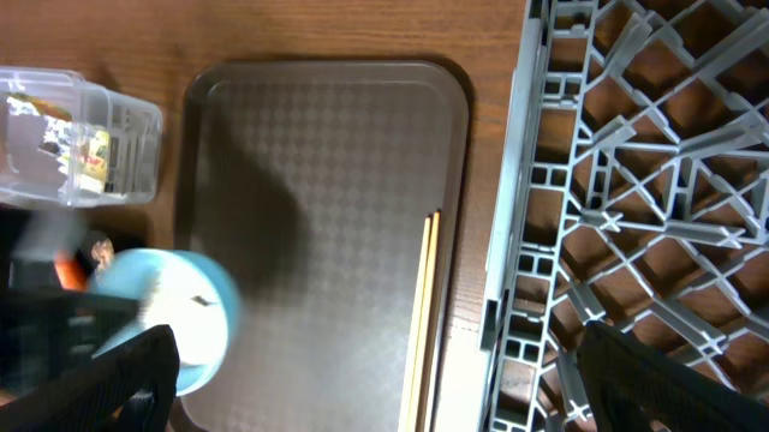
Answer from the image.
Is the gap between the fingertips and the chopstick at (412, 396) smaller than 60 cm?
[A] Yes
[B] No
A
